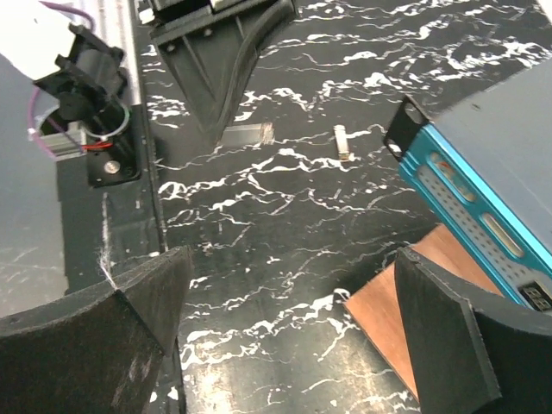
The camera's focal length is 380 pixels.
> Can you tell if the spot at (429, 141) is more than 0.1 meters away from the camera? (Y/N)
Y
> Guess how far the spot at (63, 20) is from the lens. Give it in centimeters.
43.3
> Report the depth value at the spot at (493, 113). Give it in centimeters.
18.5
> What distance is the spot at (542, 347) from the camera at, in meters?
0.051
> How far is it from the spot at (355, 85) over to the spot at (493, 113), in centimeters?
42.2
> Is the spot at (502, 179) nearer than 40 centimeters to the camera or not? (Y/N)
Y
